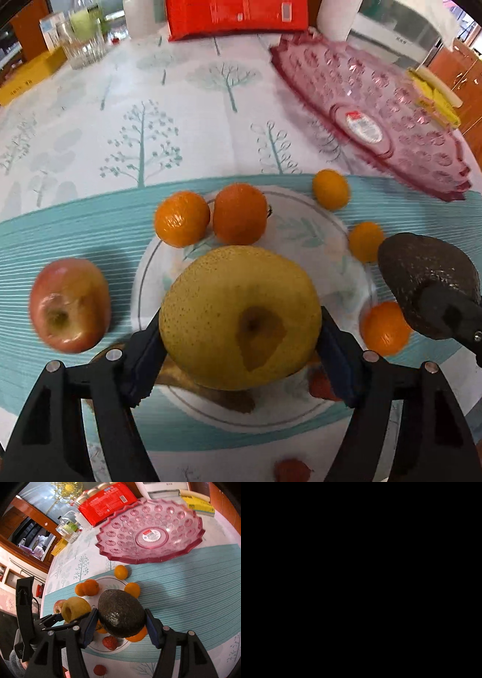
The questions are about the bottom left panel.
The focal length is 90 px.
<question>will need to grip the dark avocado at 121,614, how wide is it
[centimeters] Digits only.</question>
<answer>5.2</answer>
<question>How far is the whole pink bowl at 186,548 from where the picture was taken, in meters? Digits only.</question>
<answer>0.104</answer>
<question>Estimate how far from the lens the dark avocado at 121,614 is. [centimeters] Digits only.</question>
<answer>8.8</answer>
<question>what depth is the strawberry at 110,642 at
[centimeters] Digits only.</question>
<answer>15.6</answer>
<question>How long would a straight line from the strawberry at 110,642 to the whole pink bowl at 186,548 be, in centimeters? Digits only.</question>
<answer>21.5</answer>
